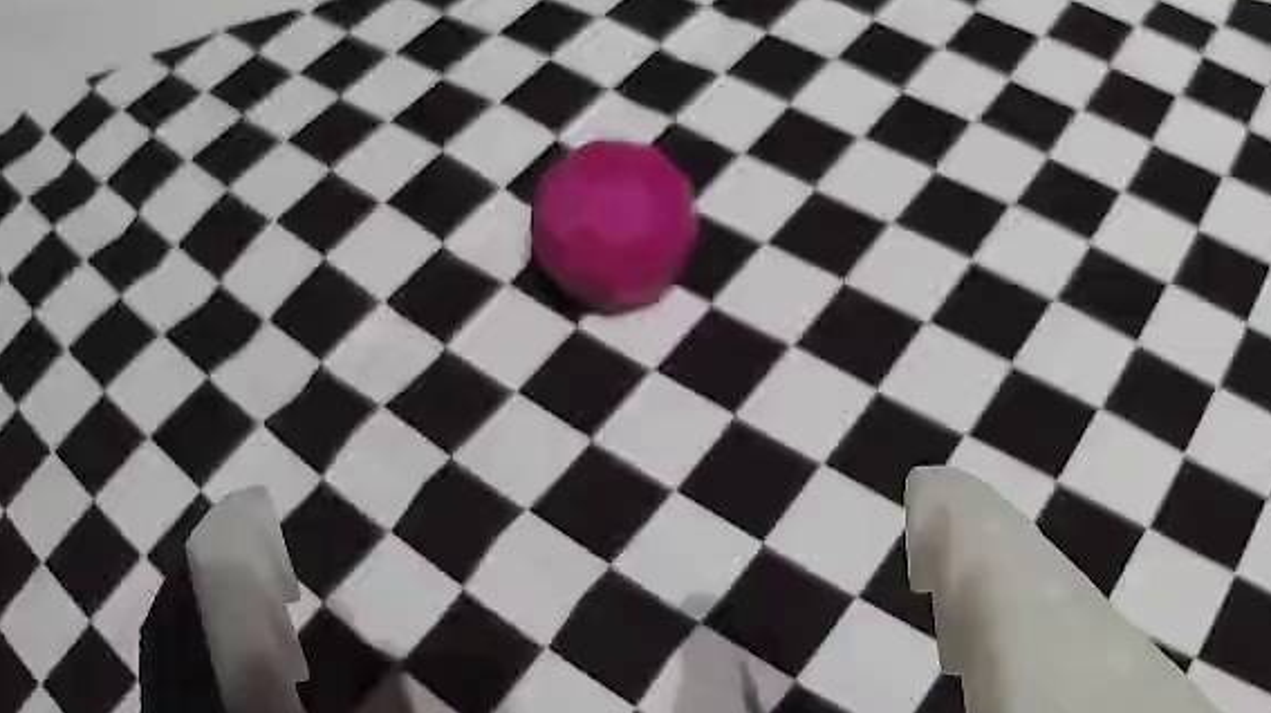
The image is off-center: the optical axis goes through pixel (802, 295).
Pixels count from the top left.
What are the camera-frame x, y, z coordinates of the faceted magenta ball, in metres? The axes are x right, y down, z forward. (-0.036, -0.015, 0.237)
